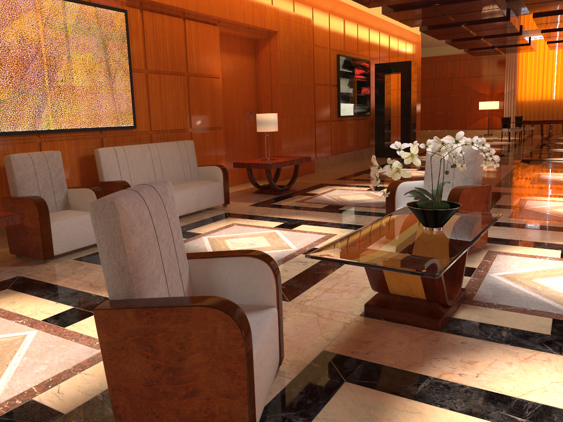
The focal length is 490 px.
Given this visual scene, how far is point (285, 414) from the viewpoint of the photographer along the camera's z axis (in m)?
2.05

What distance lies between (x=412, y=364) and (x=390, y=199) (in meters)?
2.25

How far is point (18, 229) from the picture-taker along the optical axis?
4.42m

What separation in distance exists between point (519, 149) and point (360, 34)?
6046 mm

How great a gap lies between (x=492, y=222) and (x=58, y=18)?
15.6 feet

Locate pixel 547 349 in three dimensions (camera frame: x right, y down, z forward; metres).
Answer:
(1.38, 0.82, 2.52)

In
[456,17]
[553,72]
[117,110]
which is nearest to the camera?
[117,110]

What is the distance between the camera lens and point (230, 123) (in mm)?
8596

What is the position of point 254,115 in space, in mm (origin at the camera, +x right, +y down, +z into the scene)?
(-506, -1450, 9240)

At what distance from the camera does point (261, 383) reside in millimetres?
1908

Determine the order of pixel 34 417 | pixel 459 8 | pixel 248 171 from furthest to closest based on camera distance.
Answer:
pixel 459 8 → pixel 248 171 → pixel 34 417

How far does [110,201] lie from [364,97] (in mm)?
11603

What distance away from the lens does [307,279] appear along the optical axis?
12.2 ft

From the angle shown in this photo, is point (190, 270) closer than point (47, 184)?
Yes

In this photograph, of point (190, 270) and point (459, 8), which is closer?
point (190, 270)

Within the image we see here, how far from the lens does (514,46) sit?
55.1 ft

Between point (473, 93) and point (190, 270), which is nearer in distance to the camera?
point (190, 270)

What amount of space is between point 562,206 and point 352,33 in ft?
24.3

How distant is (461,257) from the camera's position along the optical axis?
3.19 meters

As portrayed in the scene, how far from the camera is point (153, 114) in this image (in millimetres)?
6534

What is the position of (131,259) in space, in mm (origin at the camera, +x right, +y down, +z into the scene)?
(-568, 256, 1846)

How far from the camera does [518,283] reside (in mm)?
3472

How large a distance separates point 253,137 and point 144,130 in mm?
3107
